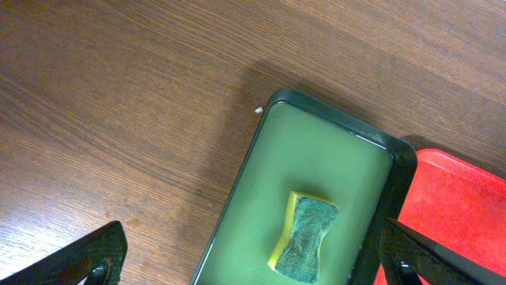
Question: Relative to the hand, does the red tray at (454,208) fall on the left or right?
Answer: Right

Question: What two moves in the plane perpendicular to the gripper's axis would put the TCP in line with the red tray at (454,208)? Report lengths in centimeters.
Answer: 26.4cm right, then 15.4cm down

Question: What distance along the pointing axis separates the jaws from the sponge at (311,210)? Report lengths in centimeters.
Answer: 15.7cm

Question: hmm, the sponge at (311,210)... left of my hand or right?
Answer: Right

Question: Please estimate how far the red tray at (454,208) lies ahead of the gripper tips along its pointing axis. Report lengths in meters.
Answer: 0.194m

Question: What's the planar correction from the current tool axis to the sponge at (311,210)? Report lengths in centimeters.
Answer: 6.5cm right, then 12.5cm down

